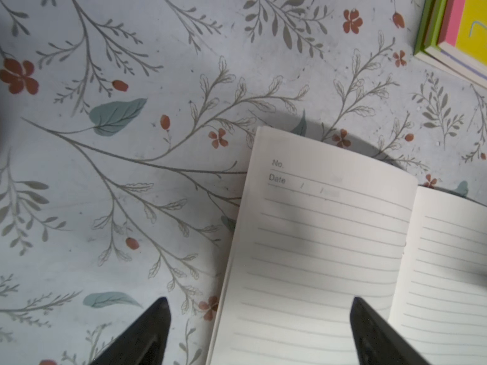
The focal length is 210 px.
If the camera image were accidentally flipped horizontally once, which side of the gripper would the notebook at (x=342, y=231) be on, right or left?
A) left
B) right
A)
To centre the notebook at (x=342, y=231) in the photo, should the notebook at (x=342, y=231) be slid right or left, as seen from the camera?
A) right
B) left
B)
